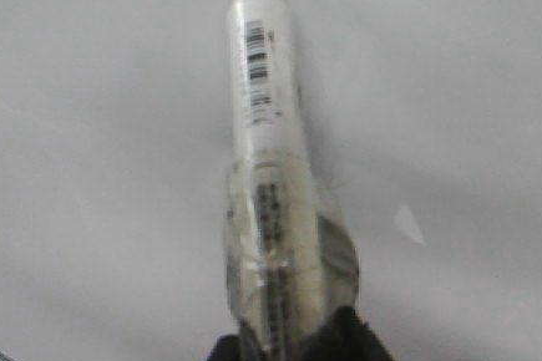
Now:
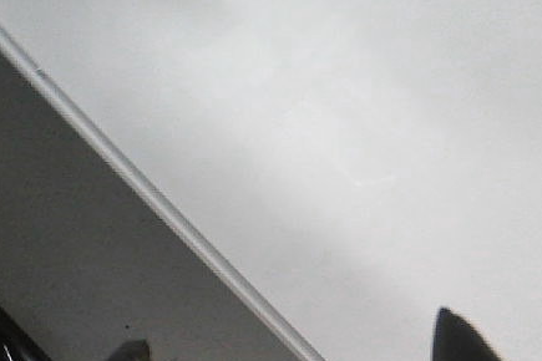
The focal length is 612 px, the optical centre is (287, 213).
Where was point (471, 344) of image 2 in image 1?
on the gripper
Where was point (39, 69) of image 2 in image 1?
out of view
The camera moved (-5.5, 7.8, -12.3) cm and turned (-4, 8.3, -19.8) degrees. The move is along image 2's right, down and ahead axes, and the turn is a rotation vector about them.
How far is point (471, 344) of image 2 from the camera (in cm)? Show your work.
Same point in image 1: it moves with the camera, so can't triangulate
Depth ≈ 10.3 cm
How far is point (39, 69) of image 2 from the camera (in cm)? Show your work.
Same point in image 1: out of view, so can't triangulate
Depth ≈ 44.6 cm
